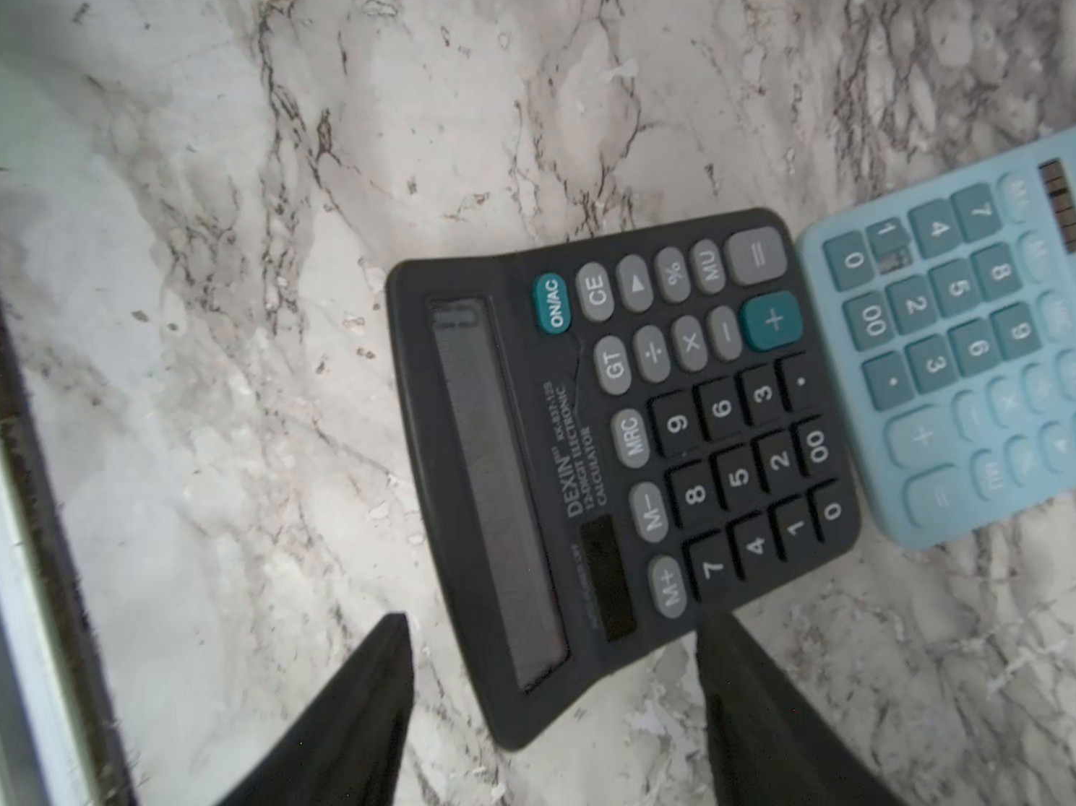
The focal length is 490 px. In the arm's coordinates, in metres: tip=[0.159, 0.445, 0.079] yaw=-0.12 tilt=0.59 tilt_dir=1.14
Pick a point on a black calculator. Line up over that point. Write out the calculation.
Black calculator: pixel (620, 404)
Spot straight below the gripper: (523, 594)
Error right in the image ≈ 0.032 m
Error up in the image ≈ 0.046 m
Image right, in the arm's axes = (cos(yaw), sin(yaw)) = (cos(-0.12), sin(-0.12)) = (0.993, -0.120)
Image up, in the arm's axes = (-sin(yaw), cos(yaw)) = (0.120, 0.993)
Move = error right · image right + error up · image up = 0.032 · (0.993, -0.120) + 0.046 · (0.120, 0.993) = (0.037, 0.042) m
Goal = tip + move = (0.159, 0.445) + (0.037, 0.042) = (0.196, 0.487) m
Length of the move = √(0.037² + 0.042²) = 0.056 m
Lined up before moving (within 0.02 m)? 0.056 ≥ 0.02, so no
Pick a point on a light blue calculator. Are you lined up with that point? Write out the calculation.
Light blue calculator: pixel (1025, 289)
Spot straight below the gripper: (523, 594)
Error right in the image ≈ 0.185 m
Error up in the image ≈ 0.088 m
Image right, in the arm's axes = (cos(yaw), sin(yaw)) = (cos(-0.12), sin(-0.12)) = (0.993, -0.120)
Image up, in the arm's axes = (-sin(yaw), cos(yaw)) = (0.120, 0.993)
Move = error right · image right + error up · image up = 0.185 · (0.993, -0.120) + 0.088 · (0.120, 0.993) = (0.194, 0.065) m
Goal = tip + move = (0.159, 0.445) + (0.194, 0.065) = (0.353, 0.510) m
Length of the move = √(0.194² + 0.065²) = 0.205 m
Lined up (within 0.02 m)? 0.205 ≥ 0.02, so no
